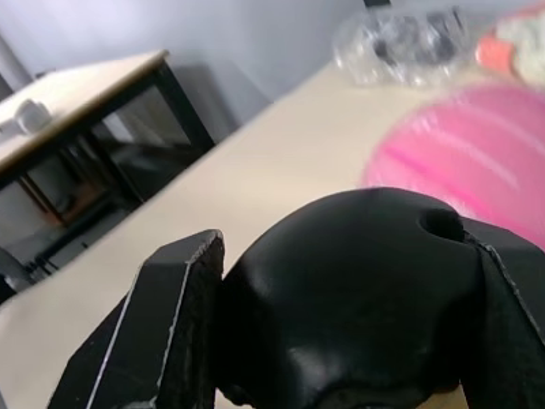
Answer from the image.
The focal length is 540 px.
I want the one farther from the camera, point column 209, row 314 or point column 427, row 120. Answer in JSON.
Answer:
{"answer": "point column 427, row 120"}
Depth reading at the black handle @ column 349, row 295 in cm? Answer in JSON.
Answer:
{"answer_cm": 7.5}
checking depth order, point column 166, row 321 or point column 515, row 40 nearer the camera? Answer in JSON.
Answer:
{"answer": "point column 166, row 321"}
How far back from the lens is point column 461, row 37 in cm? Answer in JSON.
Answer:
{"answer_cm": 68.9}
